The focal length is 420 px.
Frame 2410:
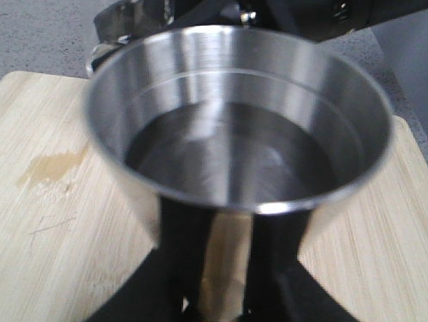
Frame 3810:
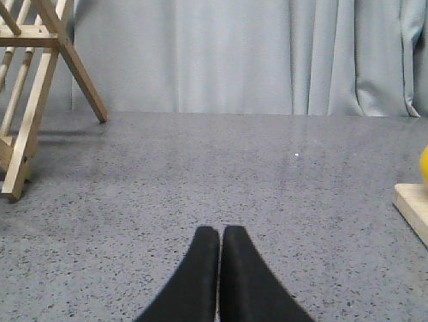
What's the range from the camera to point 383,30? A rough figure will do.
I'd estimate 64 centimetres.
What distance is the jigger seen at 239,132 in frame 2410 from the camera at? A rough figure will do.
9 centimetres from the camera.
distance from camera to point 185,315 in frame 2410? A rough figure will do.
About 10 centimetres.
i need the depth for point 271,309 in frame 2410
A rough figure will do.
10 centimetres or so.
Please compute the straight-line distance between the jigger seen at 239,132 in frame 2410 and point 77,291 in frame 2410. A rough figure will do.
approx 12 centimetres
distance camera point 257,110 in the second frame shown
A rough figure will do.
Roughly 71 centimetres from the viewpoint.
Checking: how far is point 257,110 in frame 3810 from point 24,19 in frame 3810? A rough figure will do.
Estimated: 37 centimetres.
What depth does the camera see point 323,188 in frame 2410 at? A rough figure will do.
Maybe 9 centimetres.
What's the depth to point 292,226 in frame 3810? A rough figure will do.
The depth is 36 centimetres.
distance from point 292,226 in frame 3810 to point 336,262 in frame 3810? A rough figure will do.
Best guess: 6 centimetres.
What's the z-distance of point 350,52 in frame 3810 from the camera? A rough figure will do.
It's about 66 centimetres away.
